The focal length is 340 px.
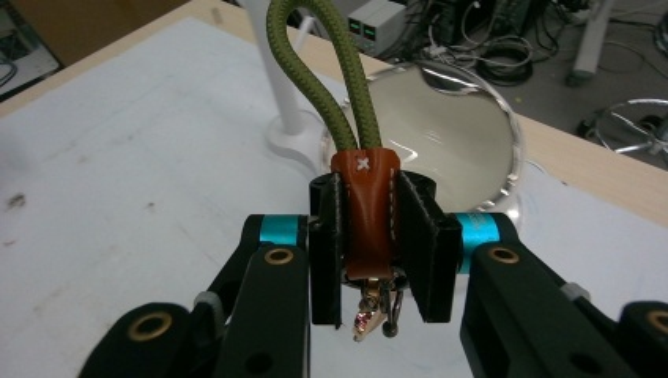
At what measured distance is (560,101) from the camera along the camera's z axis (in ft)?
3.974

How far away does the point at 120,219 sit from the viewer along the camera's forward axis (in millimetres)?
327

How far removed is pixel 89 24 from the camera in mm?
1550

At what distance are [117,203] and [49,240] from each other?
0.066 m

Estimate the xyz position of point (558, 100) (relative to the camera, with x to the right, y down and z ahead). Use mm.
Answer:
(804, -316, 1216)

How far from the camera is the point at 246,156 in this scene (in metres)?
0.357

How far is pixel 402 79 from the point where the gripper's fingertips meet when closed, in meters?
0.159

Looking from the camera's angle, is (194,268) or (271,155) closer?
(194,268)

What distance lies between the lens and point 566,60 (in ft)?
4.373

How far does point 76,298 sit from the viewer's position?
284mm

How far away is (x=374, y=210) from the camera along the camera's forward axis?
0.293ft

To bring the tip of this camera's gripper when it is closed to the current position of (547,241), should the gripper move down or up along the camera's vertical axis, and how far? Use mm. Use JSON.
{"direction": "down", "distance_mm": 35}

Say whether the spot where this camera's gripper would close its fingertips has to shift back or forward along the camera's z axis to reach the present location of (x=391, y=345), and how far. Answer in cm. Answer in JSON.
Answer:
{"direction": "forward", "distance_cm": 12.2}

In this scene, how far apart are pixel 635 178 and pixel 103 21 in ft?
6.559

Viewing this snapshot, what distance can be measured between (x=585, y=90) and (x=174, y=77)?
137.5cm

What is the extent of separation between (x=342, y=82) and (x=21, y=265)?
0.372 m

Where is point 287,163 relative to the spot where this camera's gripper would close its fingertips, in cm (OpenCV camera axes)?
(-5.5, -3.2, 23.3)

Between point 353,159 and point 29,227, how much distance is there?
0.397m

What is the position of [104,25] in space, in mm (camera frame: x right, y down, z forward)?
(-1071, -761, 1589)

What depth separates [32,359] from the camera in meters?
0.258

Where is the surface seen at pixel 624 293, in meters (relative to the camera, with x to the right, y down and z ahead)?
(0.203, 0.074, 0.237)

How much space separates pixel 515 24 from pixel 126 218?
62.18 inches

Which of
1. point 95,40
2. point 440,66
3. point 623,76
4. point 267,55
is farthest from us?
point 95,40

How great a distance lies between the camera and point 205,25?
1.765ft

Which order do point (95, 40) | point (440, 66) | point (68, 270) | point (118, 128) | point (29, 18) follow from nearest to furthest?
point (440, 66)
point (68, 270)
point (118, 128)
point (29, 18)
point (95, 40)

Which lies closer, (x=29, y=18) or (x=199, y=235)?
(x=199, y=235)
